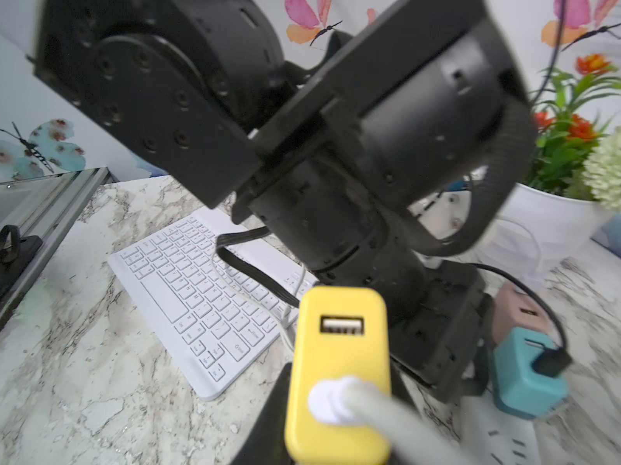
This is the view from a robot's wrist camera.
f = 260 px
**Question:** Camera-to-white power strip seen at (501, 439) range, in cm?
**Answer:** 16.7cm.

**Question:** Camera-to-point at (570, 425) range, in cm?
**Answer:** 18.8cm.

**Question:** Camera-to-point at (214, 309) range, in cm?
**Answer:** 28.7cm.

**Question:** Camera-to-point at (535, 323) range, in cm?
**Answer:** 17.5cm.

